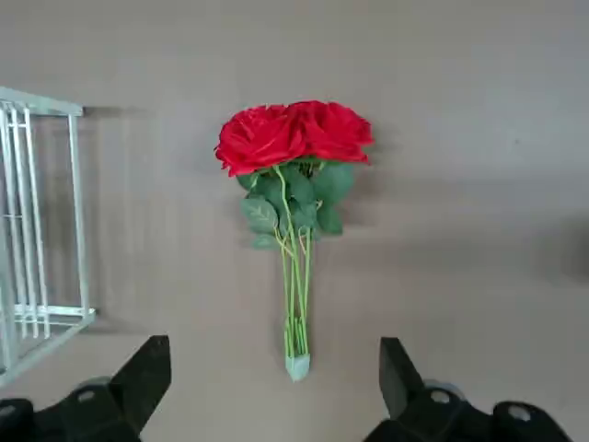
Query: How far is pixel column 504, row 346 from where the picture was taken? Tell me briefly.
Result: I'd say 52.1 cm.
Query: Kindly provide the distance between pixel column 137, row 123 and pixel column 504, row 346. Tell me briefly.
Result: Around 61.8 cm.
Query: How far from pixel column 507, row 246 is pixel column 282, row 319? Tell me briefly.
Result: ~33.8 cm
